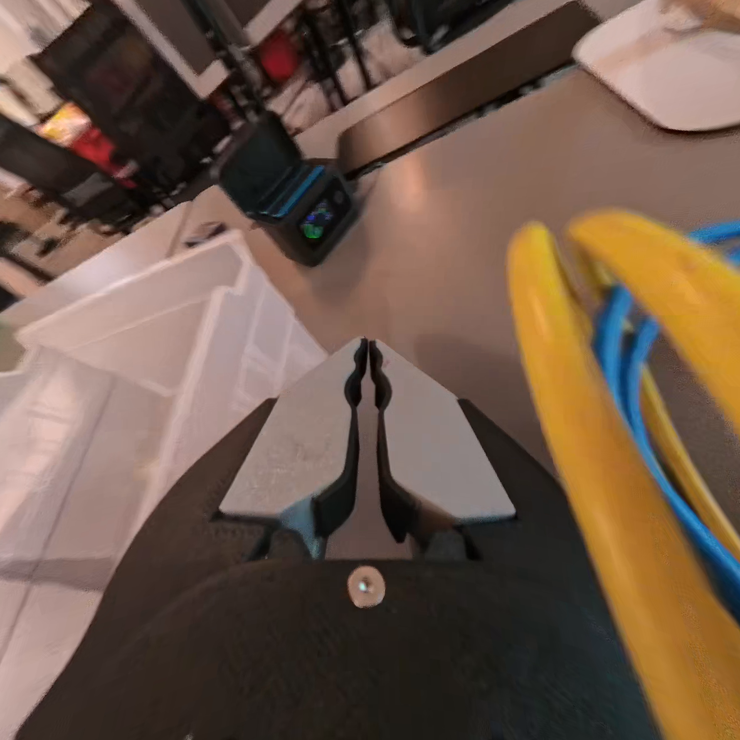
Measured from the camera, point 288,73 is 127.2 inches away.
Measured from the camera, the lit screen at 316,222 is 10.1 inches away.
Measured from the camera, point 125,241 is 22.2 inches away.
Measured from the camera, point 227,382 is 5.0 inches away.
